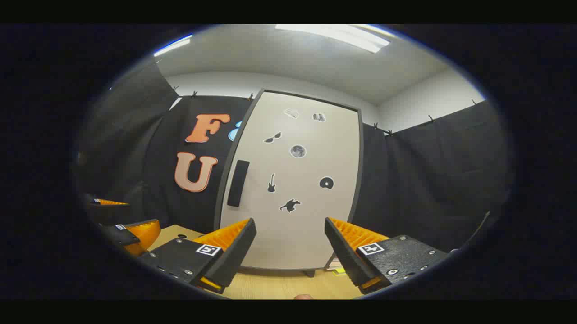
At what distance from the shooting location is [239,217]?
342mm

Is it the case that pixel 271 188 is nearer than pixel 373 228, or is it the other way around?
pixel 271 188

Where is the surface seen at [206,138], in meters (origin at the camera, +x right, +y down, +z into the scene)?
(-0.585, -0.213, 0.868)

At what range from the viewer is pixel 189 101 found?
0.85m

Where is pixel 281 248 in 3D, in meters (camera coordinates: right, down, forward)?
(-0.025, 0.266, 0.345)

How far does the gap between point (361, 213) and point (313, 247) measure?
795 millimetres

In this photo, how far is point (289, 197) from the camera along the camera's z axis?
370mm

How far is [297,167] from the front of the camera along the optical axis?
1.264 ft

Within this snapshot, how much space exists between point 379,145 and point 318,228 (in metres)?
1.20

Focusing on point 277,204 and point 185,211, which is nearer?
point 277,204

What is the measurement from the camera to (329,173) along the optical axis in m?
0.39

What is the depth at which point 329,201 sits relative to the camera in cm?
37.6

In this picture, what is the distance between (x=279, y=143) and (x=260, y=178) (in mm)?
119

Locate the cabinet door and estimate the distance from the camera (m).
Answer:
(293,189), 0.375 m

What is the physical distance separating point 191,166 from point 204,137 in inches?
10.07

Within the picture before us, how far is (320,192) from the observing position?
0.38 m

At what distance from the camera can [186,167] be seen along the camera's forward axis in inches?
32.31

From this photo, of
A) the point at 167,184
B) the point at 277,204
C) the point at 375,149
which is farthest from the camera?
the point at 375,149
